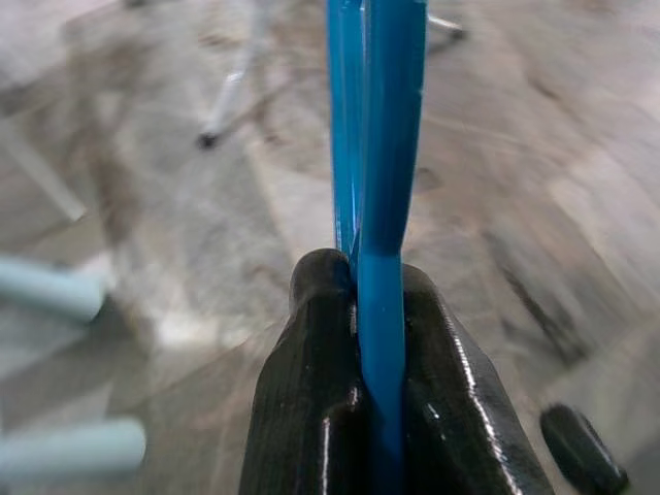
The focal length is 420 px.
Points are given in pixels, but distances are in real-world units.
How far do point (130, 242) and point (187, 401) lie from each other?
0.324 m

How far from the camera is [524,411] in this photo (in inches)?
25.14

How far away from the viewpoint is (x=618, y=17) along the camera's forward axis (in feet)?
3.035

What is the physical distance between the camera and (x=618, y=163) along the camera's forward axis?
0.807 meters

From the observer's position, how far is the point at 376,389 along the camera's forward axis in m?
0.060

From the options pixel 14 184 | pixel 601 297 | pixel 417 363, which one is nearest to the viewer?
pixel 417 363

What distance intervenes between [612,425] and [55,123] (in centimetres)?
119.7

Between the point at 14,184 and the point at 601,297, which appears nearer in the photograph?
the point at 601,297

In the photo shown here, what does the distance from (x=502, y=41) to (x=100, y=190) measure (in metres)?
0.911

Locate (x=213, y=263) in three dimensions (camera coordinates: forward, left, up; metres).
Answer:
(0.770, 0.223, -0.029)

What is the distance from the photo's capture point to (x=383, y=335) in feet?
0.202

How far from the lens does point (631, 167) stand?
0.803m

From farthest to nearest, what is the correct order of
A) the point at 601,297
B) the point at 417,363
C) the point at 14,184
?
the point at 14,184
the point at 601,297
the point at 417,363

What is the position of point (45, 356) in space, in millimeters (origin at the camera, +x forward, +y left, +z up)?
(765, 532, -199)

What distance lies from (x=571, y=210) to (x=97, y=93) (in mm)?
1027

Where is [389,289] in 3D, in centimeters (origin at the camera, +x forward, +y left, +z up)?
(6.3, -0.8, -0.6)

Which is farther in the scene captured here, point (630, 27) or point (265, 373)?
point (630, 27)

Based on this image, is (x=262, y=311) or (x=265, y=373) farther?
(x=262, y=311)

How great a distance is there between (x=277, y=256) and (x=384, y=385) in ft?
2.341

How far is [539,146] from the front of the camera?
2.700 ft

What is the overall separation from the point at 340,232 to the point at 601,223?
0.820 metres

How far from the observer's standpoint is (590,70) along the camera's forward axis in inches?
34.55

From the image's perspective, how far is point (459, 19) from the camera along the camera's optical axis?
0.951 m
